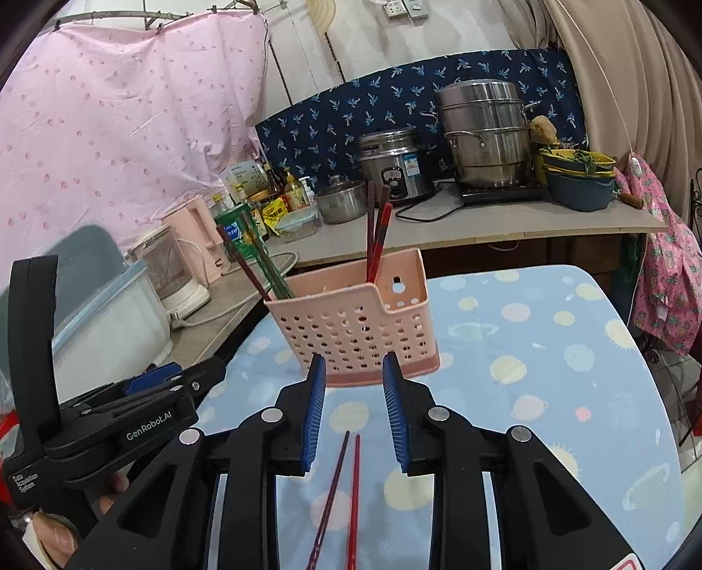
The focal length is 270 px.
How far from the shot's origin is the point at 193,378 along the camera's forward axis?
139mm

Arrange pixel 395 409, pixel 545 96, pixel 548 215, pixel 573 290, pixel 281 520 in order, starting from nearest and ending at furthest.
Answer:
pixel 395 409
pixel 281 520
pixel 573 290
pixel 548 215
pixel 545 96

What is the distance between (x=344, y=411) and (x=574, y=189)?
2.400 ft

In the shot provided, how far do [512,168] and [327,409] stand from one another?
2.476 ft

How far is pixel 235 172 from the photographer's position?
1046mm

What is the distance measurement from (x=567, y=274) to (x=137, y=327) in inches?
30.36

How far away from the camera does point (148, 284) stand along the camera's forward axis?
1.360 ft

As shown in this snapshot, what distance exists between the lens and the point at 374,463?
0.799 feet

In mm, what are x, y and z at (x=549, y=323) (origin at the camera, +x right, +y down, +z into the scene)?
(283, 52, 317)

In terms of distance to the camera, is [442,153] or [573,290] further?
[442,153]

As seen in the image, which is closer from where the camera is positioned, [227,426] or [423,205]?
[227,426]

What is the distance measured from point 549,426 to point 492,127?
0.699m

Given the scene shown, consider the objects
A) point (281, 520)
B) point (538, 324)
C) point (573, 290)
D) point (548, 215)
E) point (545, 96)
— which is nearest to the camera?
point (281, 520)

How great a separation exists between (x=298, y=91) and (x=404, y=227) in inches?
37.11

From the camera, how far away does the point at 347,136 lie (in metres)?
1.064

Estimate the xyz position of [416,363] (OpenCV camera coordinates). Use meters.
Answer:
(0.081, 0.097, 0.326)

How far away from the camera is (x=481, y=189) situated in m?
0.705

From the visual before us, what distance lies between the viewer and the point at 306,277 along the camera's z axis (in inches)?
13.88

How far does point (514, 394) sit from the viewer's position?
0.253 metres

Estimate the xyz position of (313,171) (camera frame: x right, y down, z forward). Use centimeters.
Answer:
(-18.0, -53.9, 122.0)

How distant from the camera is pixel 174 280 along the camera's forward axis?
2.087 feet

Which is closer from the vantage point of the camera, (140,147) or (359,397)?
(359,397)

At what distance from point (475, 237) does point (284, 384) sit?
1.575ft
